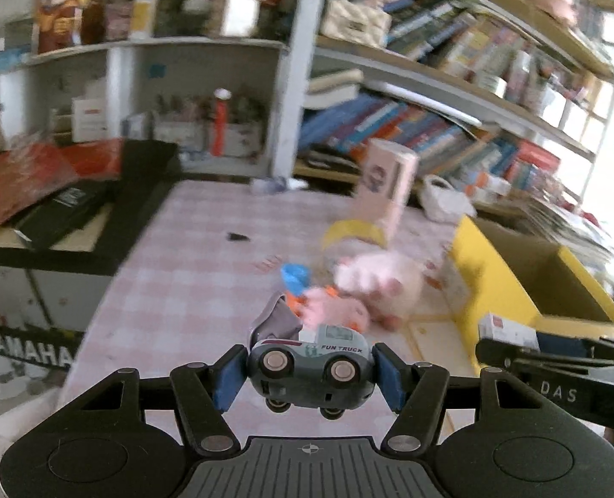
Range to the little grey toy truck at 311,372? No need to be exact. Write numbers in words.
Answer:
Twelve centimetres
Depth check: which is nearer the camera, the point at 311,378 or the point at 413,456?
Answer:
The point at 413,456
Give me the range from the camera to the point at 523,113. No need to be exact. Write numbers in words.
Answer:
Sixty-two centimetres
Work out whether the point at 312,340 or the point at 198,164 is the more distant one.
Answer:
The point at 198,164
What is the distance between the little grey toy truck at 311,372 and the point at 198,164, measured point to point? No need to be exact. Write numbers in words.
Answer:
Sixty-eight centimetres
Find the depth of the point at 311,138. No need to be exact. Write numbers in words.
Answer:
Seventy-one centimetres
